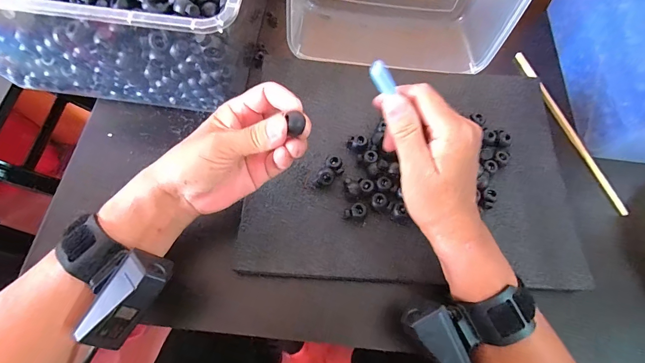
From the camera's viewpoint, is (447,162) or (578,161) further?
(578,161)

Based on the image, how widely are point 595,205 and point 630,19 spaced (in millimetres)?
190

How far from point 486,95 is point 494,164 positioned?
0.301 feet

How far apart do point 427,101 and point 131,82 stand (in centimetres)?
28.8

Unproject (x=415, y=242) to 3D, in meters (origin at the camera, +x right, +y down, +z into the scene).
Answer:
(0.088, 0.057, 0.317)

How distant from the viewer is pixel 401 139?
24.7 cm

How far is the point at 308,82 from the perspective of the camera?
0.388m

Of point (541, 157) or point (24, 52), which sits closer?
point (24, 52)

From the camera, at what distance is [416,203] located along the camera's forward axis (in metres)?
0.254

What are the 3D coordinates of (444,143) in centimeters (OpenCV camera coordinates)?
(8.8, -2.7, 24.1)

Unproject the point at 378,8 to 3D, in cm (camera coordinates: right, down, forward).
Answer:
(7.5, -23.1, 45.0)

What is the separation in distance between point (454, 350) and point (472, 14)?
39.2cm

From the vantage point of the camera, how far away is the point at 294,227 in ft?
1.049

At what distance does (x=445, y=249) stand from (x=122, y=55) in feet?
1.040

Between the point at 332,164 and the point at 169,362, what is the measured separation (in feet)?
1.242

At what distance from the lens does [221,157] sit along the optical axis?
0.791ft

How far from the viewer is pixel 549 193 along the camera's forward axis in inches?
14.12

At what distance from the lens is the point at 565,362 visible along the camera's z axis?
262 mm

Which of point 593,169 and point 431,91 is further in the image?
point 593,169

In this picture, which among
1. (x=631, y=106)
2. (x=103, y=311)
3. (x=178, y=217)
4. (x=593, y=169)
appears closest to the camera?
(x=103, y=311)

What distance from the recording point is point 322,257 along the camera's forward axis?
12.24 inches

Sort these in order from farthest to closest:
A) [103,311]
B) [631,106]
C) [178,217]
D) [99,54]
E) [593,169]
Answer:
[593,169], [631,106], [99,54], [178,217], [103,311]

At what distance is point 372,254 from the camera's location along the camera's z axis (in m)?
0.317
